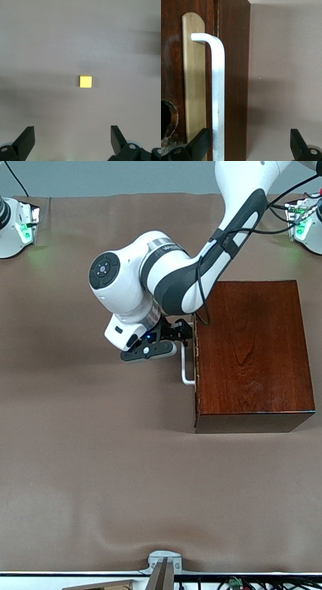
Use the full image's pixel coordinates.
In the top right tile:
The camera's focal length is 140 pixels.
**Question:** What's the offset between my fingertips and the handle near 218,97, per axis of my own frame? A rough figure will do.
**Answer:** Left by 3 centimetres, then up by 5 centimetres, then back by 2 centimetres

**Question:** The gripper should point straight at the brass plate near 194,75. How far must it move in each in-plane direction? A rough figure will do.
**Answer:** Left by 6 centimetres, then up by 7 centimetres

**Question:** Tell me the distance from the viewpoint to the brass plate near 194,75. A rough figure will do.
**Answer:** 14 centimetres

